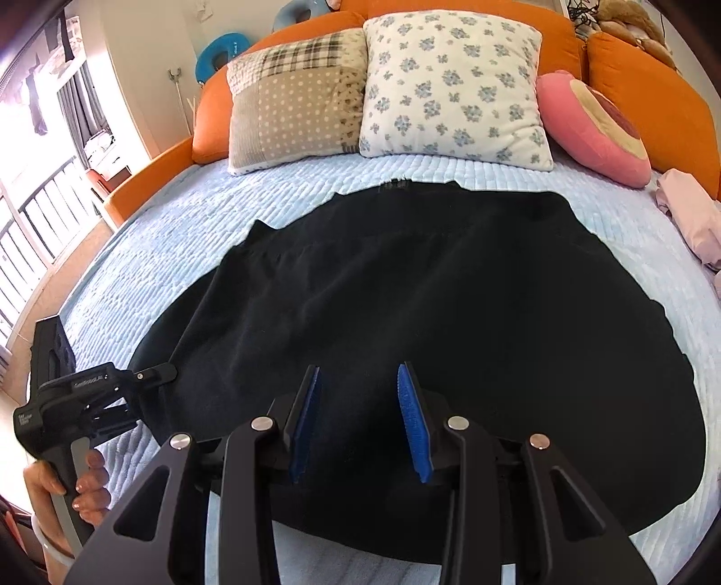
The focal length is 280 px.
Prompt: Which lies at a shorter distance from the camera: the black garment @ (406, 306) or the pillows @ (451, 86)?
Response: The black garment.

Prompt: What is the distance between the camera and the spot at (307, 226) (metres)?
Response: Roughly 0.323 metres.

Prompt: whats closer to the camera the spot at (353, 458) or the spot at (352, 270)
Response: The spot at (353, 458).

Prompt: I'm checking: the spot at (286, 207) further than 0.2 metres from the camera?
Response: Yes.

